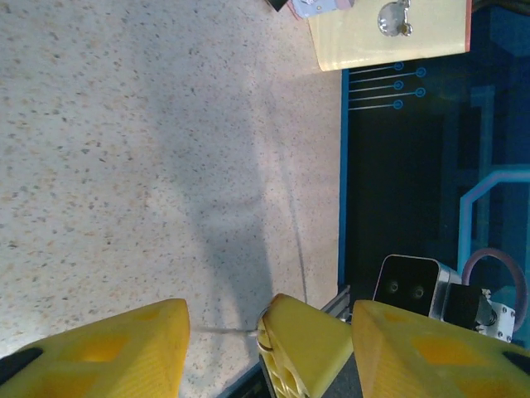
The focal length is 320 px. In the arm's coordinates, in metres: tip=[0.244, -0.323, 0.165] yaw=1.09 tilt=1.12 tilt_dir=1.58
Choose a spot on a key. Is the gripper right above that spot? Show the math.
Key: pixel (223, 331)
Going straight down, the gripper lands at: (17, 257)
Gap right in the image ≈ 0.174 m
Gap up in the image ≈ -0.105 m
Image right, in the arm's axes = (cos(yaw), sin(yaw)) = (cos(1.09), sin(1.09)) = (0.462, 0.887)
Image up, in the arm's axes = (-sin(yaw), cos(yaw)) = (-0.887, 0.462)
Move = gap right × image right + gap up × image up = 0.174 × (0.462, 0.887) + (-0.105) × (-0.887, 0.462) = (0.174, 0.106) m
Target = tip + move = (0.244, -0.323) + (0.174, 0.106) = (0.418, -0.217) m
Length of the move = √(0.174² + 0.106²) = 0.204 m
Lined up (within 0.02 m)? 0.204 ≥ 0.02, so no
